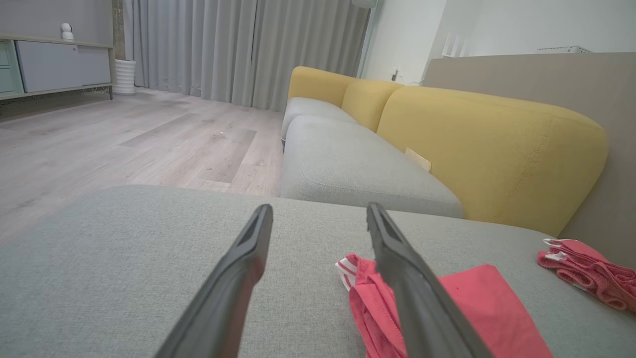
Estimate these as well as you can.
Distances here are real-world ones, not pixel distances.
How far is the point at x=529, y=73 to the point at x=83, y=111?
291 cm
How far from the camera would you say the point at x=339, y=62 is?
351 cm
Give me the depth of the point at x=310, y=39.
334 cm
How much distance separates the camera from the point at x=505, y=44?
136 cm
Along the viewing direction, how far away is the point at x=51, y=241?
28 cm
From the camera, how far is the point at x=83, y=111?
187 cm
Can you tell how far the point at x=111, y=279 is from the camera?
24 cm
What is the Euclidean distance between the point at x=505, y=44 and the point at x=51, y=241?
200 cm
